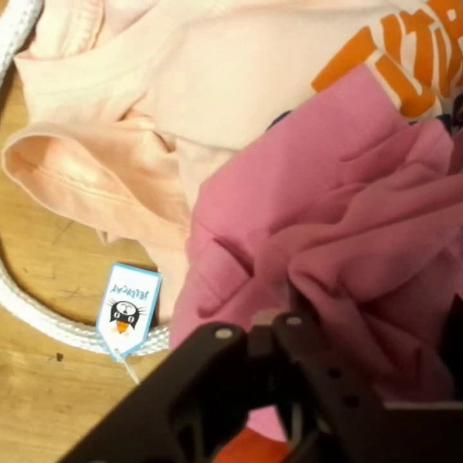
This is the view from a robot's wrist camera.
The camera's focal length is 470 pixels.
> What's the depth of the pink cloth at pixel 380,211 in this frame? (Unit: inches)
5.4 inches.
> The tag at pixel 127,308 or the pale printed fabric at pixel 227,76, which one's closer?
The pale printed fabric.
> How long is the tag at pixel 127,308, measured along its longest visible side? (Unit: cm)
5.5 centimetres.
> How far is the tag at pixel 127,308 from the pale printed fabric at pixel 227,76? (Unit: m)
0.151 metres.
